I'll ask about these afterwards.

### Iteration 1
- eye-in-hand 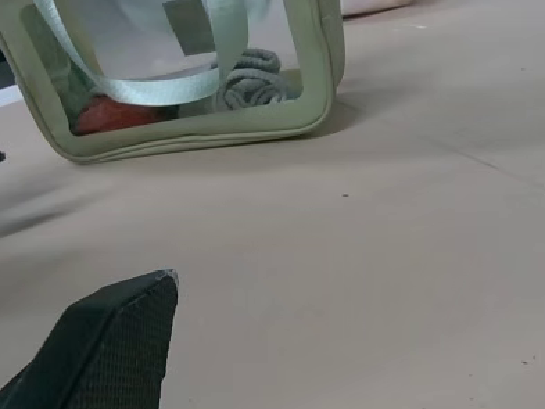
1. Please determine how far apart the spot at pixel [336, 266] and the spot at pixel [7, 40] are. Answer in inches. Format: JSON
{"answer_in": 12.6}

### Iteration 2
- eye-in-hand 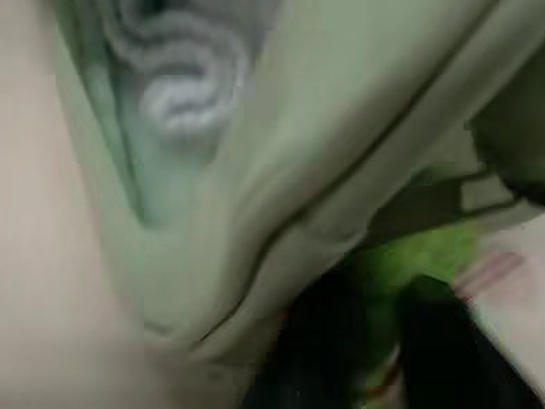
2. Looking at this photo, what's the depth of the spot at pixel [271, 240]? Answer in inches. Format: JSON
{"answer_in": 2.6}
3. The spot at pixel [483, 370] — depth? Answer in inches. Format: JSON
{"answer_in": 2.5}
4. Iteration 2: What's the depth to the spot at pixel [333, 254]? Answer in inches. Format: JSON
{"answer_in": 2.7}
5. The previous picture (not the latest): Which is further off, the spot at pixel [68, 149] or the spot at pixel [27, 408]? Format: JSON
{"answer": "spot at pixel [68, 149]"}
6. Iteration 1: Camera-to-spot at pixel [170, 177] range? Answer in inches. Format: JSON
{"answer_in": 16.1}
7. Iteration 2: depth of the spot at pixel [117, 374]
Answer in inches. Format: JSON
{"answer_in": 4.2}
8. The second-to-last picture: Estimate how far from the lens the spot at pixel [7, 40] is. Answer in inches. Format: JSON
{"answer_in": 16.9}
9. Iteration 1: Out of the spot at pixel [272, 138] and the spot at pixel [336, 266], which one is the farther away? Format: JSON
{"answer": "spot at pixel [272, 138]"}
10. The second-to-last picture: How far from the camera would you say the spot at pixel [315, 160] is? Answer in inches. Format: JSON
{"answer_in": 14.8}
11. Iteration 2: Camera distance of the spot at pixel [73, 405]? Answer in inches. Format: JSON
{"answer_in": 4.1}
